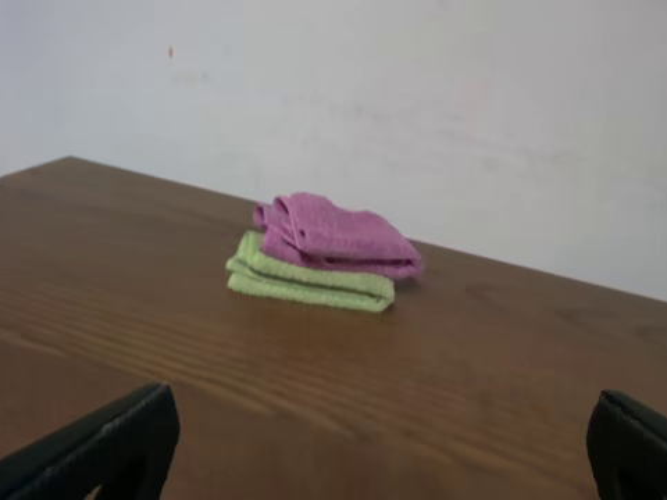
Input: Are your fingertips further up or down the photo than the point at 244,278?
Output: down
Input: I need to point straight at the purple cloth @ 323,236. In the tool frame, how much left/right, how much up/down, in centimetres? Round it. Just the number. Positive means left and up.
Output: [5, -10]
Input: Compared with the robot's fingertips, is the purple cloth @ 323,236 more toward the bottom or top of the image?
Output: top
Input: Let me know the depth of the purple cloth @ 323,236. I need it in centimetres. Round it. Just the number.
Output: 43
